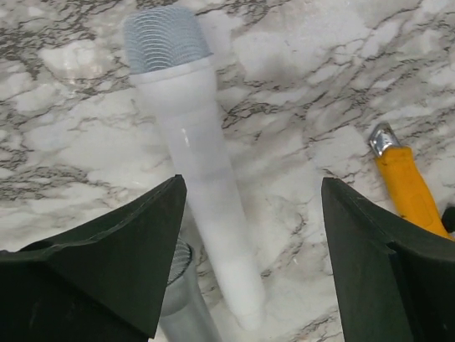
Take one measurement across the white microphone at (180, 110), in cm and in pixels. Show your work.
Physical size ≈ 20.0 cm
Endpoints: (157, 8), (221, 292)
Size in the image = √((221 - 157)² + (292 - 8)²) = 291 px
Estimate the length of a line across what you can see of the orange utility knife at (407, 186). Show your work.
Physical size ≈ 2.8 cm
Endpoints: (389, 195), (422, 179)
Size in the image = √((422 - 389)² + (195 - 179)²) = 37 px
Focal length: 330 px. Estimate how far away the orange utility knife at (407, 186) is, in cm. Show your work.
Depth = focal length · physical size / size in the image = 330 · 2.8 / 37 = 25.0 cm
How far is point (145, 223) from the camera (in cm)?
10.0
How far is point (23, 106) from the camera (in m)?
0.20
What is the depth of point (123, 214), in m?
0.10
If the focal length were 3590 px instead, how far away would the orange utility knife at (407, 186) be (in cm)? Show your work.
Depth = focal length · physical size / size in the image = 3590 · 2.8 / 37 = 271.7 cm
